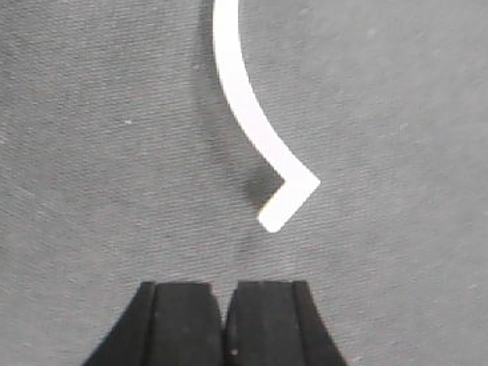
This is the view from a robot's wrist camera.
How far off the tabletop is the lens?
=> 9.5in
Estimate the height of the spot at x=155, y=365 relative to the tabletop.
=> 6.0in
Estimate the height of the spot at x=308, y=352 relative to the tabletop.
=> 5.9in
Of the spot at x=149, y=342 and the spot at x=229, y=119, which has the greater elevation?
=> the spot at x=149, y=342
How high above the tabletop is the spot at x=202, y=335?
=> 5.8in
